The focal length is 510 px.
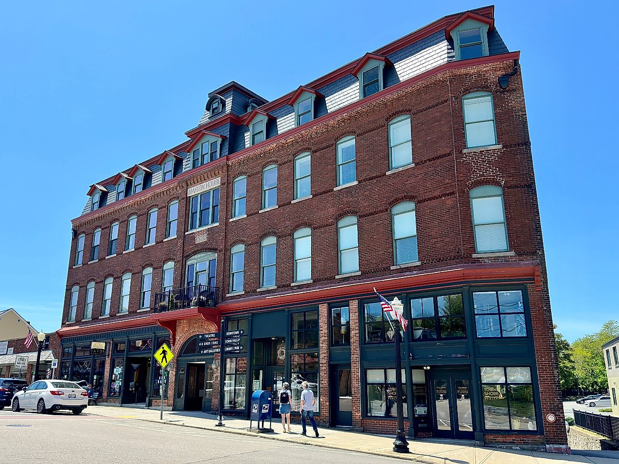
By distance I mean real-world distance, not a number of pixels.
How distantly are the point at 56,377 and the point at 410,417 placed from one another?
82.9ft

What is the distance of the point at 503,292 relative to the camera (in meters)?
15.5

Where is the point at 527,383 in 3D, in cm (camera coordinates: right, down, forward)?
(628, 436, 1464)

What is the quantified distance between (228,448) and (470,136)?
12.3 meters

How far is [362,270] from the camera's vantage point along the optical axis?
18662 mm

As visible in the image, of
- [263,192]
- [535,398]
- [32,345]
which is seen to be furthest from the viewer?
[32,345]

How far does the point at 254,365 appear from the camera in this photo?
851 inches

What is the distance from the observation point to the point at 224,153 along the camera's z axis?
26086mm

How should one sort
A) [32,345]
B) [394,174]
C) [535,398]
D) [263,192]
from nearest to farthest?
1. [535,398]
2. [394,174]
3. [263,192]
4. [32,345]

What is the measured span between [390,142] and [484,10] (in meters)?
5.75

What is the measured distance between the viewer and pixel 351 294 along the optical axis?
1852 cm

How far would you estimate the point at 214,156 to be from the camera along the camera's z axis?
26636 mm

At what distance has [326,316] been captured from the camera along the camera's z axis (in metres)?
19.1

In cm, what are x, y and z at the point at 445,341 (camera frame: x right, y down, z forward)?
(423, 340, 1579)

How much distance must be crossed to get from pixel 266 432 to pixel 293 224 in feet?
28.1

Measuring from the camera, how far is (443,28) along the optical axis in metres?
18.9

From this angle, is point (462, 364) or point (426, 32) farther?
point (426, 32)

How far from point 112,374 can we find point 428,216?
20.5m

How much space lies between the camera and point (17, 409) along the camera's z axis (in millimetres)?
22318

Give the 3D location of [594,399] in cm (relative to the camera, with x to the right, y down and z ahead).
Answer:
(3411, 2000, 6082)

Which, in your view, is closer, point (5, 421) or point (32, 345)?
point (5, 421)

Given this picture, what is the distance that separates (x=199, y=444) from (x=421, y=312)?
26.2ft

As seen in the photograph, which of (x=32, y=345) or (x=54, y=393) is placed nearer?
(x=54, y=393)
